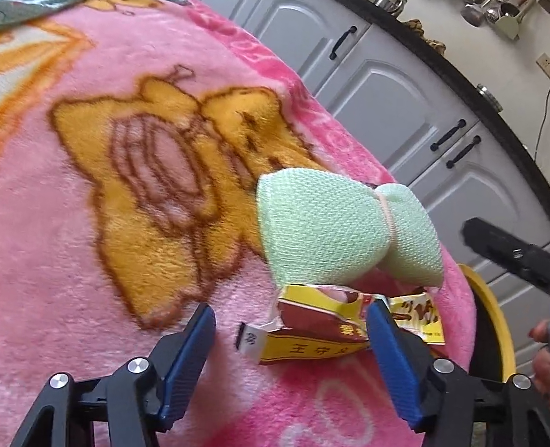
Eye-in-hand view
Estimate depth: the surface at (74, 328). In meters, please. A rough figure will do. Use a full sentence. The range from the camera to the surface at (74, 328) is 0.09 m.
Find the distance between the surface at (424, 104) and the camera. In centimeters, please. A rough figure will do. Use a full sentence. From where the picture was taken, the surface at (424, 104) is about 65 cm away.
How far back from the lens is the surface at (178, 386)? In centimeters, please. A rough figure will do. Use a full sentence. Relative to the camera, the surface at (178, 386) sits at a depth of 7 cm.
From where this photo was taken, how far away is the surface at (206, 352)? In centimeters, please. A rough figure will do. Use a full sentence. The surface at (206, 352) appears at a camera distance of 10 cm.
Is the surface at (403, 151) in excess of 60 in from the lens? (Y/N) N
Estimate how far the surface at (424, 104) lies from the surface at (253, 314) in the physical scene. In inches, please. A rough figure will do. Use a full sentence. The surface at (253, 314) and the surface at (424, 104) are 30 in apart.
